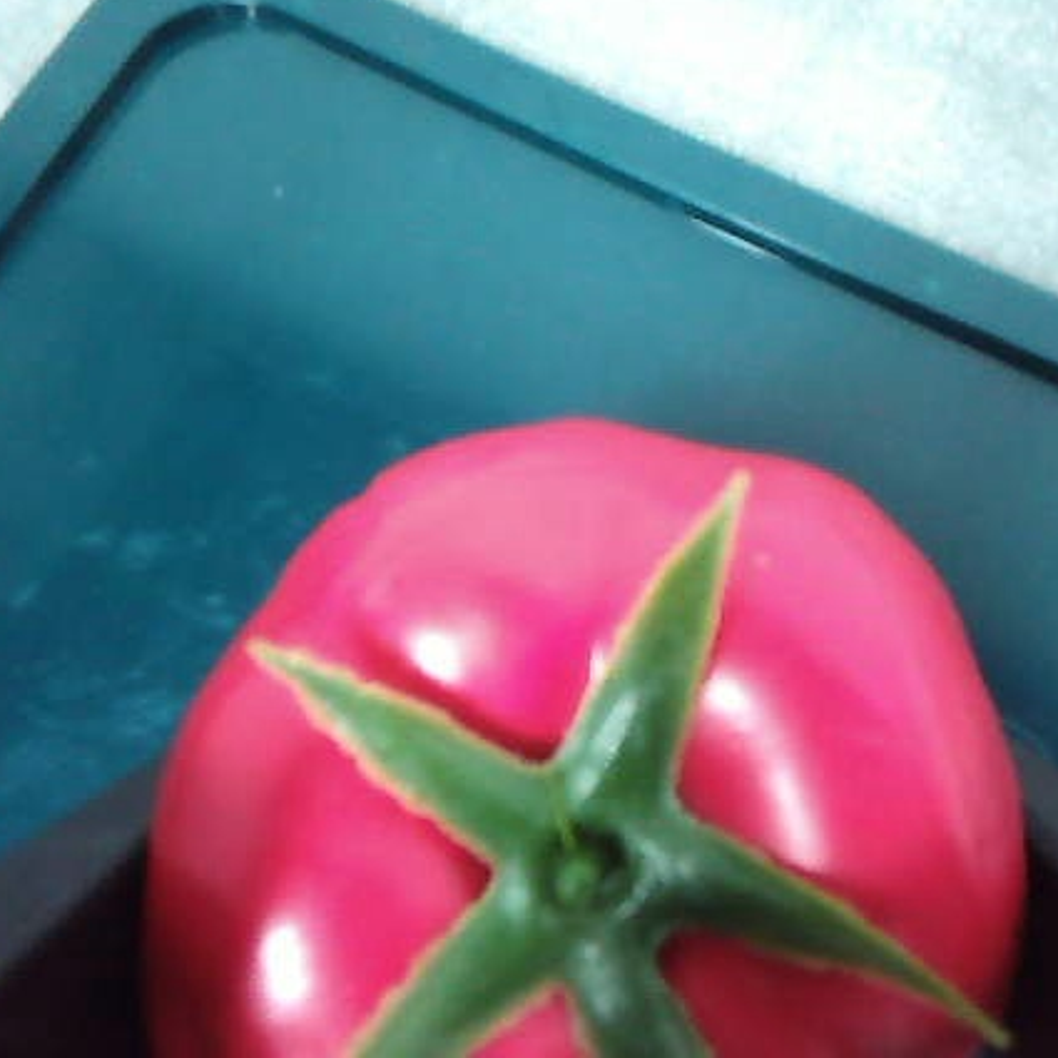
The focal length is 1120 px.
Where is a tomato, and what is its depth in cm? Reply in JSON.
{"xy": [484, 586], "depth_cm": 7.7}
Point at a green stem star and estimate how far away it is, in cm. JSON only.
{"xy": [606, 870], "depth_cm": 6.7}
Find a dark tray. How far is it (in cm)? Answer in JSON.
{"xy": [285, 237], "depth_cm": 16.9}
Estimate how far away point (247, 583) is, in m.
0.154
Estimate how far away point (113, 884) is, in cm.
8.1
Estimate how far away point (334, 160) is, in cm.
17.3
